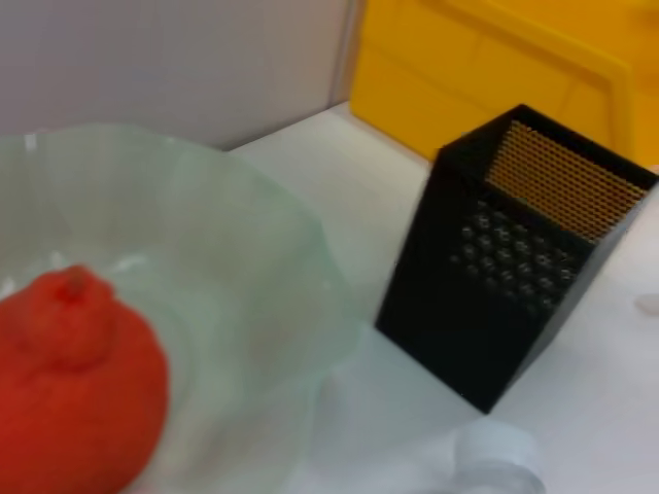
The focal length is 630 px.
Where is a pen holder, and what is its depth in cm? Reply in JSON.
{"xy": [515, 258], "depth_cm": 24.6}
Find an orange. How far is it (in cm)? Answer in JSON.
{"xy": [72, 382], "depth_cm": 20.2}
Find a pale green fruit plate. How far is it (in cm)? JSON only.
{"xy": [258, 268], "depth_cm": 30.3}
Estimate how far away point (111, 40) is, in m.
0.312
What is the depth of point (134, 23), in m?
0.315
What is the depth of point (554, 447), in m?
0.287
